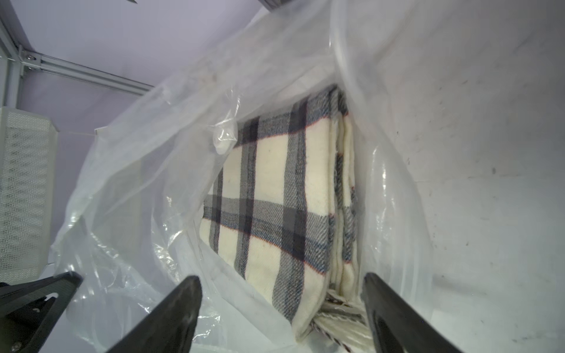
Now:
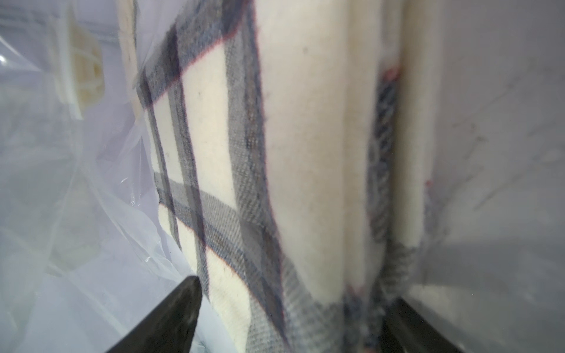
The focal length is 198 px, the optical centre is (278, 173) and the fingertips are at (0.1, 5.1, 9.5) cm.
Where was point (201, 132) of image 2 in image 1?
[265, 168]
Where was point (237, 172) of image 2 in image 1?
[288, 184]
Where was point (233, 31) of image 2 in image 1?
[294, 132]
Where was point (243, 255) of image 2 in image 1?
[282, 228]
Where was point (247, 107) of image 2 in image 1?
[297, 159]
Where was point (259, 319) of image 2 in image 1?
[286, 265]
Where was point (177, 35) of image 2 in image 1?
[259, 123]
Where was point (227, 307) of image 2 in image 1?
[261, 272]
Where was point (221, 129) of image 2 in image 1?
[281, 167]
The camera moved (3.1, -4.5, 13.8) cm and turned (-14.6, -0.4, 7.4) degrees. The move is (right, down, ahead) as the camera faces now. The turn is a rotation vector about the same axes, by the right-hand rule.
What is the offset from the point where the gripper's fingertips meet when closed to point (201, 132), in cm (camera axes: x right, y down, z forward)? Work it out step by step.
Same point in image 1: (265, 168)
Lens distortion: small
Without the rotation = (265, 168) rotated by (14.6, 0.4, -7.4) degrees = (262, 118)
Parallax in x = 262 - 201 = 61 px
Pixels from centre = 262 - 278 = -16 px
Depth = (focal length * move right - pixels from centre * move ahead) / parallax = (198 * 3.1 - (-16) * 13.8) / 61 = (613.8 - (-220.8)) / 61 = 834.6 / 61 = 13.7 cm
Right of the camera ~ -5.4 cm
Down from the camera ~ -2.6 cm
Offset = (right, down, depth) - fingertips = (-5.4, -2.6, 13.7) - (0.1, 5.1, 9.5) = (-5.5, -7.7, 4.2) cm
Would the fingertips close on that exact spot? no
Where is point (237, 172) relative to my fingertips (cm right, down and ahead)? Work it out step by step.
Same point in image 1: (288, 184)
Lens distortion: small
Without the rotation = (288, 184) rotated by (14.6, 0.4, -7.4) degrees = (288, 132)
Parallax in x = 288 - 237 = 51 px
Pixels from centre = 288 - 278 = 10 px
Depth = (focal length * move right - pixels from centre * move ahead) / parallax = (198 * 3.1 - 10 * 13.8) / 51 = (613.8 - 138) / 51 = 475.8 / 51 = 9.3 cm
Right of the camera = (x - centre x) * depth / focal length = (237 - 278) * 9.3 / 198 = -1.9 cm
Down from the camera = (y - centre y) * depth / focal length = (172 - 173) * 9.3 / 198 = 0.0 cm
Offset = (right, down, depth) - fingertips = (-1.9, 0.0, 9.3) - (0.1, 5.1, 9.5) = (-2.0, -5.1, -0.2) cm
Would the fingertips close on that exact spot? no
